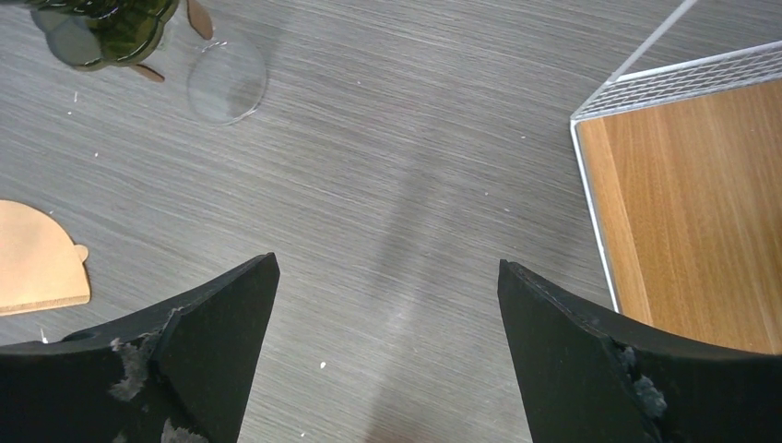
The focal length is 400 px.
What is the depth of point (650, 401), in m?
0.062
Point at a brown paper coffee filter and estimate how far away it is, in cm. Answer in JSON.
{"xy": [44, 283], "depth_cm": 38.7}
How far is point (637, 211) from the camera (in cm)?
31.2
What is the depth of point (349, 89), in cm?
36.7
